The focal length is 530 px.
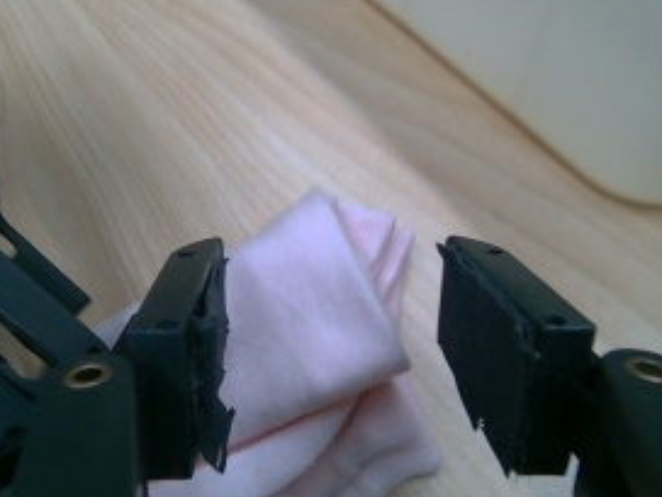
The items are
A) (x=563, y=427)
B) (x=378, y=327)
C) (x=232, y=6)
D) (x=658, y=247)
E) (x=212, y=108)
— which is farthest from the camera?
(x=232, y=6)

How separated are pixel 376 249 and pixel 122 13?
15.2cm

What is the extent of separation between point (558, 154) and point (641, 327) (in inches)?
2.35

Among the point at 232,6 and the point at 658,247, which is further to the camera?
the point at 232,6

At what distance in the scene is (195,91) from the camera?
0.19 m

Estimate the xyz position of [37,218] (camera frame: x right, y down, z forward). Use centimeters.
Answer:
(-9.1, -0.9, 15.7)

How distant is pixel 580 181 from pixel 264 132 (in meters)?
0.10

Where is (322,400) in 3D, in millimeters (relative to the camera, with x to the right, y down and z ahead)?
(-2, 32, 111)

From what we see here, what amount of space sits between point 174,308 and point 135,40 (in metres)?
0.17

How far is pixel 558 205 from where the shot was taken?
0.542 feet

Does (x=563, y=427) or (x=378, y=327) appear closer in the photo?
(x=563, y=427)

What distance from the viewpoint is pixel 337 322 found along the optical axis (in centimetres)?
11.1

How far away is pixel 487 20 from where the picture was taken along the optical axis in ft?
0.54

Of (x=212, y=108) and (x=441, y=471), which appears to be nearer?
(x=441, y=471)

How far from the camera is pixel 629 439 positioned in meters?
0.06

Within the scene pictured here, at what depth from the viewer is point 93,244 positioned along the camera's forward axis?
15.3 centimetres

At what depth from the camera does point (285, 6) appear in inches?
8.43

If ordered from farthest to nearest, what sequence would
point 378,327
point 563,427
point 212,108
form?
point 212,108 → point 378,327 → point 563,427

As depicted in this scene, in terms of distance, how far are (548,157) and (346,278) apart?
0.322 ft

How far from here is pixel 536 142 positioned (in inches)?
7.03

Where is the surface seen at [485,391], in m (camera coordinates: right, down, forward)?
(0.023, 0.021, 0.082)

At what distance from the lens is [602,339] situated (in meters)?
0.14

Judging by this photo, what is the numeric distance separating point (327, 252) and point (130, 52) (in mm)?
137
